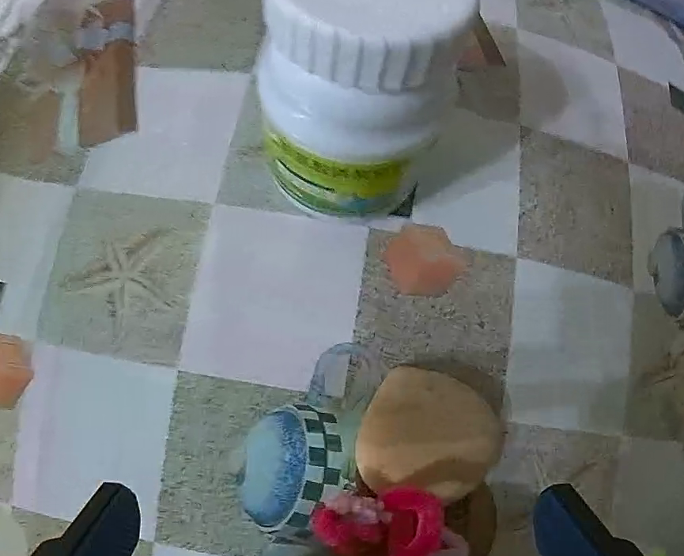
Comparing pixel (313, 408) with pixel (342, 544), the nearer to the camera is pixel (342, 544).
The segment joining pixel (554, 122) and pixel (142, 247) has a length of 195 mm.
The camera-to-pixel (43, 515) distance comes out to 147 mm.
